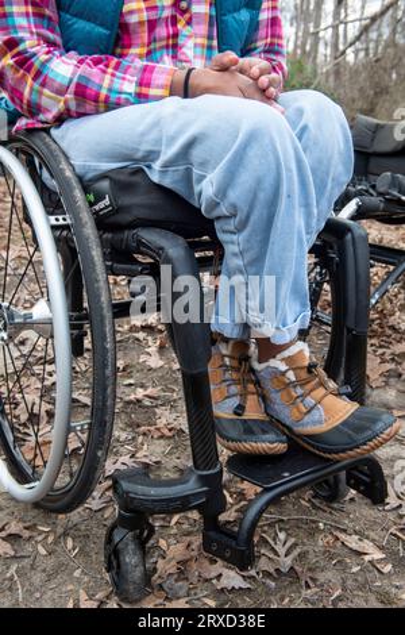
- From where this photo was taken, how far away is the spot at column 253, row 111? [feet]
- 5.2ft
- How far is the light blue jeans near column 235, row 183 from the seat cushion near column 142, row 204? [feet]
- 0.6ft
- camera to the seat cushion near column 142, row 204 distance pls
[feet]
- 5.5ft
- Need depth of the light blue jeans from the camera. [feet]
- 5.2ft
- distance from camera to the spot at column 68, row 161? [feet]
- 5.6ft
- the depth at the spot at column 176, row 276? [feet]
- 5.3ft
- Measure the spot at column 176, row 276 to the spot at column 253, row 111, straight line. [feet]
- 1.0ft
